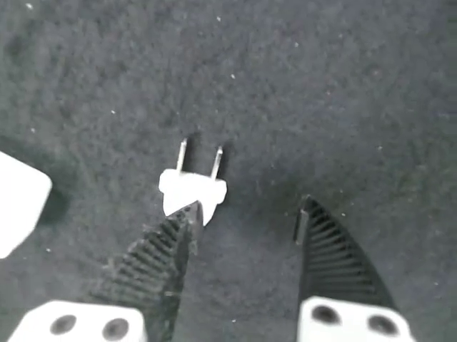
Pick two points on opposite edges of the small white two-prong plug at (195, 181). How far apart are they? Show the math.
Real size ≈ 2.5 cm
Endpoints: (162, 172), (226, 190)
Apparent size = sqrt((226 - 162)^2 + (190 - 172)^2) = 66 px
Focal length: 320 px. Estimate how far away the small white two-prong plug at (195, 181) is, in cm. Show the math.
Distance from the camera = focal length * real size / apparent size = 320 * 2.5 / 66 = 12.1 cm
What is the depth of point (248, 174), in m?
0.12
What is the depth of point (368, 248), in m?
0.14
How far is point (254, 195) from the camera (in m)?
0.13
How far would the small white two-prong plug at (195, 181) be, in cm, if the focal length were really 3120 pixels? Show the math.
Distance from the camera = focal length * real size / apparent size = 3120 * 2.5 / 66 = 118.2 cm
